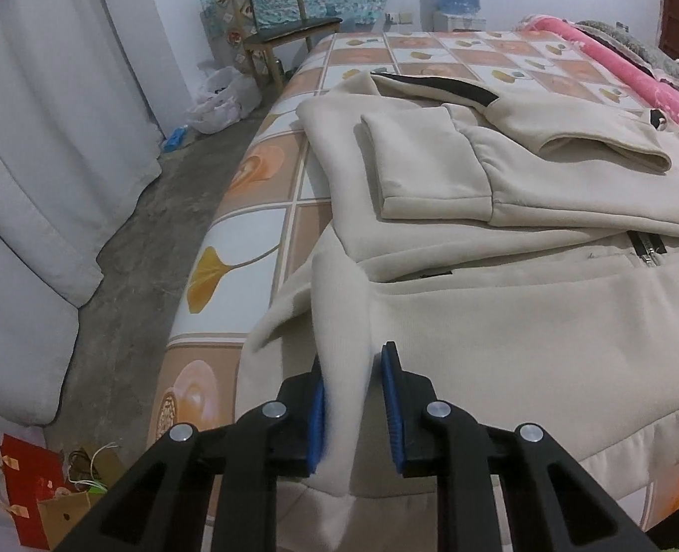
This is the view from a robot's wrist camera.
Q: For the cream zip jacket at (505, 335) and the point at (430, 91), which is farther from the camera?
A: the point at (430, 91)
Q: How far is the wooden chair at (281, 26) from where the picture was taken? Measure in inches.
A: 46.9 inches
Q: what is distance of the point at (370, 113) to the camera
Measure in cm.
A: 20.0 centimetres
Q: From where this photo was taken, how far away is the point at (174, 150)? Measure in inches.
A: 54.4 inches
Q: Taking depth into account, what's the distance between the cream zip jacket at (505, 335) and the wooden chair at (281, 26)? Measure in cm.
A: 176.1 centimetres
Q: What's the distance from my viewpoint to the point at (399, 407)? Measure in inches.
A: 3.1 inches
